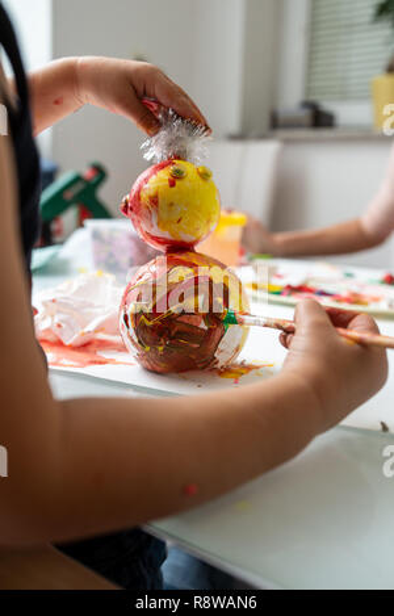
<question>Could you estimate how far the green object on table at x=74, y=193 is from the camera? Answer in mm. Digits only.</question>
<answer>1539</answer>
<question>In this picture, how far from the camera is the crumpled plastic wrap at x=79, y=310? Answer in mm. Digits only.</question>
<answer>850</answer>
